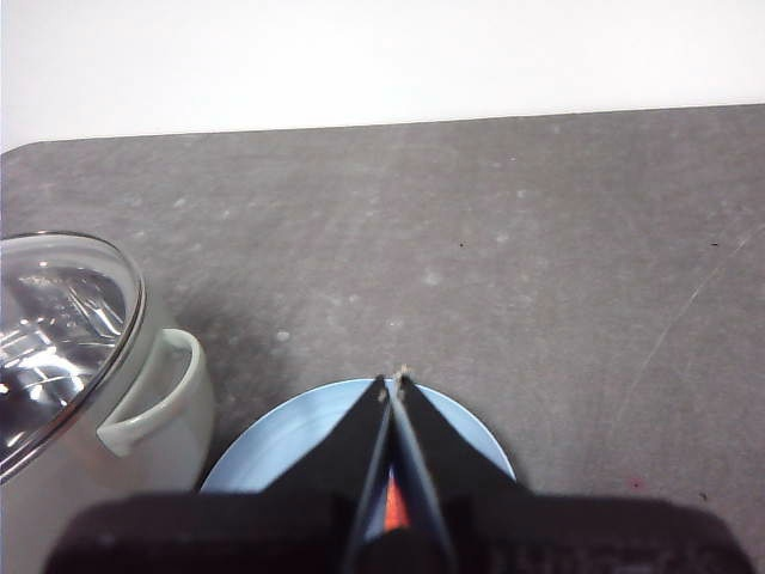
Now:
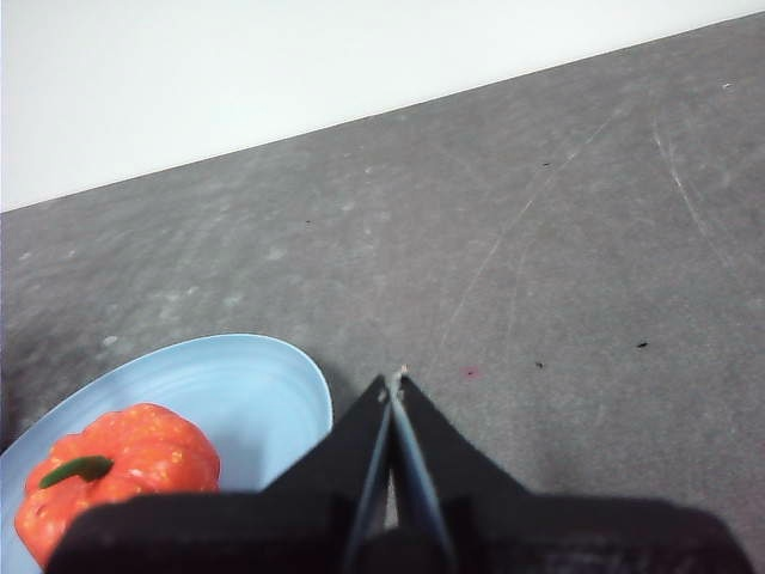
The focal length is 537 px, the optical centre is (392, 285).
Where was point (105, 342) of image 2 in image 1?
[279, 337]
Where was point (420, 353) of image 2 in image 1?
[586, 446]
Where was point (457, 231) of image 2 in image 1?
[620, 307]
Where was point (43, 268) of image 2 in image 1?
[201, 225]
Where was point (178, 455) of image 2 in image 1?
hidden
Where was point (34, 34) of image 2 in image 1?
out of view
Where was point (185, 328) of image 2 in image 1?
[353, 343]
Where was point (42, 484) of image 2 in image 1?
hidden
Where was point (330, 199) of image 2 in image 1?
[483, 221]
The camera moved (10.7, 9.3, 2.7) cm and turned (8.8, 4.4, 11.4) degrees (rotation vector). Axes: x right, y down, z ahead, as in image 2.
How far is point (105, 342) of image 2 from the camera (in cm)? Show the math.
Match in image 1: (279, 337)
Lens distortion: small
Corrected for the turn = (279, 337) rotated by (-8.8, -4.4, -11.4) degrees = (253, 450)
Shift in x = 253 - 105 = 148 px
Pixels from centre = 253 - 392 = -139 px
Depth = (focal length × move right - pixels from centre × move ahead) / shift = (537 × 10.7 - (-139) × 2.7) / 148 = (5745.9 - (-375.3)) / 148 = 6121.2 / 148 = 41.4 cm
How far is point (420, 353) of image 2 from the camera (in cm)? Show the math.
Match in image 1: (586, 446)
Lens distortion: small
Corrected for the turn = (586, 446) rotated by (-8.8, -4.4, -11.4) degrees = (586, 495)
Shift in x = 586 - 420 = 166 px
Pixels from centre = 586 - 392 = 194 px
Depth = (focal length × move right - pixels from centre × move ahead) / shift = (537 × 10.7 - 194 × 2.7) / 166 = (5745.9 - 523.8) / 166 = 5222.1 / 166 = 31.5 cm
